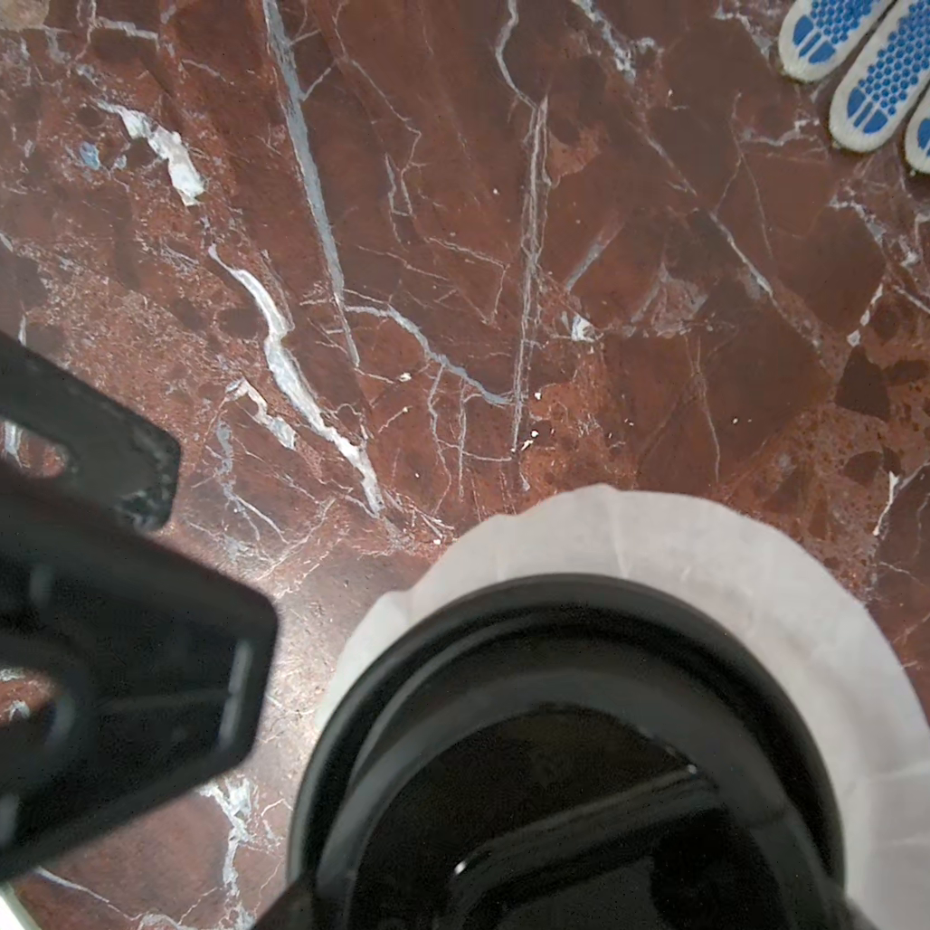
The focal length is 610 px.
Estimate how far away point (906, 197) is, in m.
0.267
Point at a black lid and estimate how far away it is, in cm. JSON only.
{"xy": [566, 827], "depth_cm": 8.4}
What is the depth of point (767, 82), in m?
0.263
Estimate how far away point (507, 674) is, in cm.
8.6
